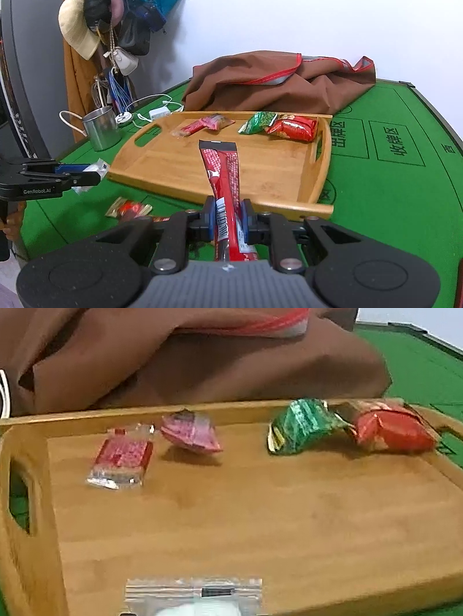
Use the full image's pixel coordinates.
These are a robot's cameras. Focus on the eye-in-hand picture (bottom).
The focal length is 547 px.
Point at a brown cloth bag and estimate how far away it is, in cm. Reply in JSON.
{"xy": [143, 342], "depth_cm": 41.2}
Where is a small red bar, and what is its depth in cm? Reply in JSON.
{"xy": [123, 458], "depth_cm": 38.1}
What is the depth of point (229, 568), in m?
0.29
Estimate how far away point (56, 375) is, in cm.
42.0
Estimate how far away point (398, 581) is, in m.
0.26
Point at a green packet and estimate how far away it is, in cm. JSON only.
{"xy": [305, 427], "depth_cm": 42.0}
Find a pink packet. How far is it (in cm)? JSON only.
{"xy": [191, 429], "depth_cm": 39.2}
